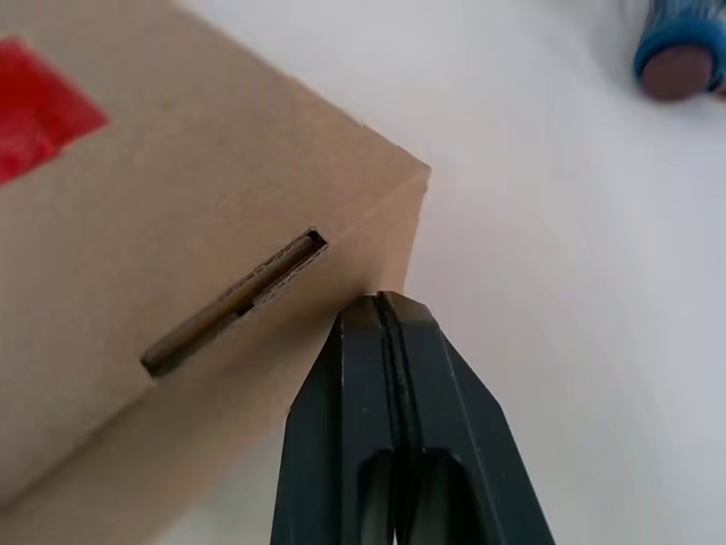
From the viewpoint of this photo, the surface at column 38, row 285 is 69mm away.
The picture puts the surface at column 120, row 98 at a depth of 92mm.
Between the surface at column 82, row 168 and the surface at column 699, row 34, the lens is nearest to the surface at column 82, row 168.
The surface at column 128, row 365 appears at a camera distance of 64mm.
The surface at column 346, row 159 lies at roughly 87mm from the camera.
